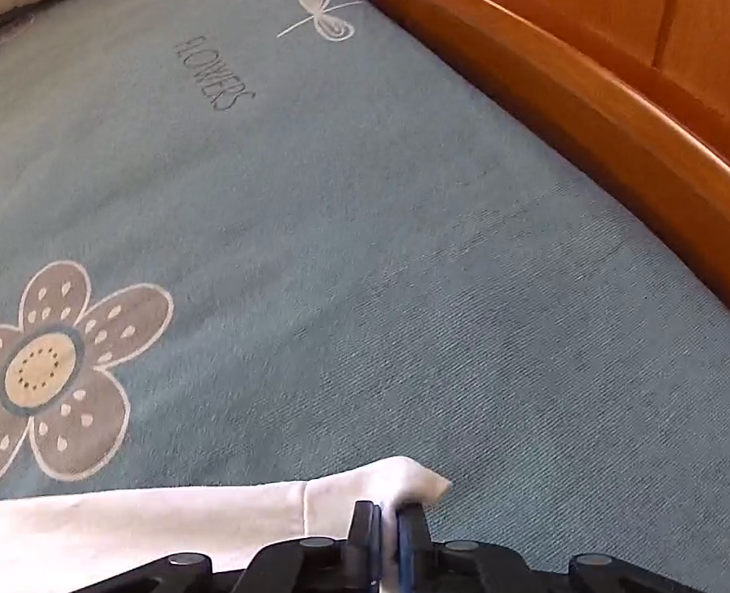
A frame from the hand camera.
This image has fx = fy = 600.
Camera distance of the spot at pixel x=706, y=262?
The depth is 24.7 cm.
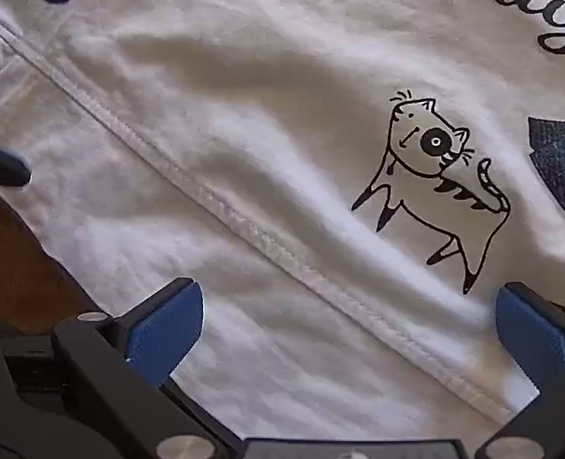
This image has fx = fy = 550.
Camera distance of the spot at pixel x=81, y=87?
The depth is 21.6 cm.
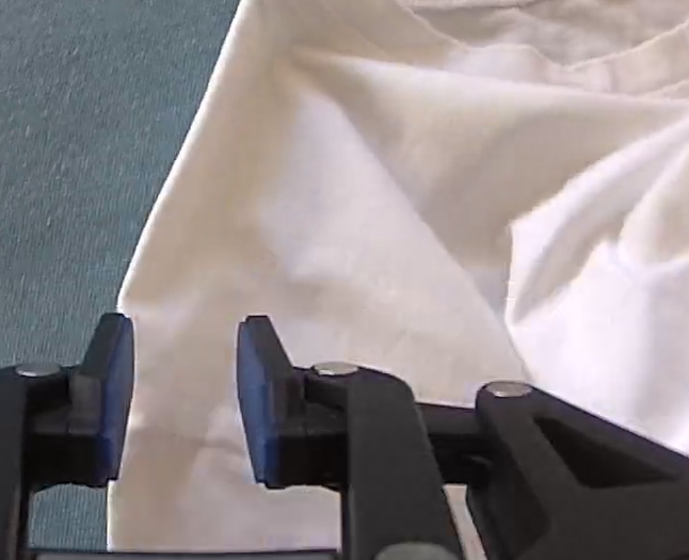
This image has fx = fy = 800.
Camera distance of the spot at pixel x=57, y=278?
The depth is 19.9 cm.
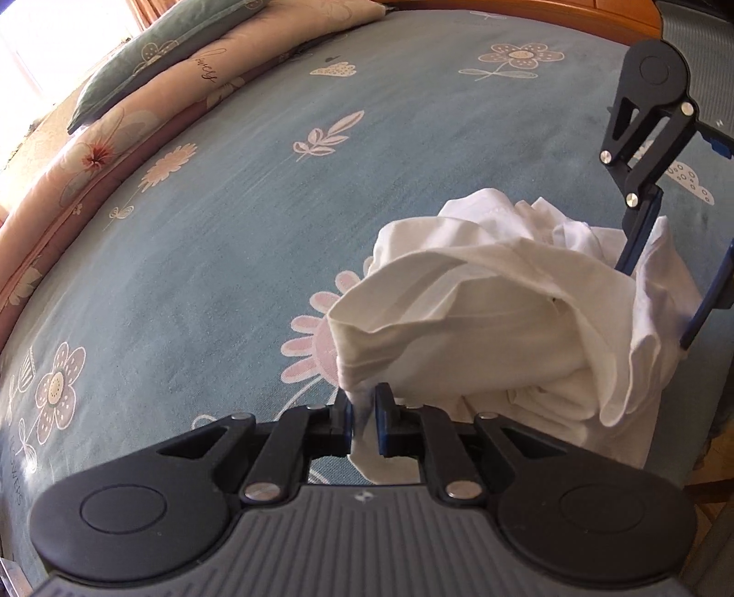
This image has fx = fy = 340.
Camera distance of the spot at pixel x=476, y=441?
The depth is 8.8 cm.
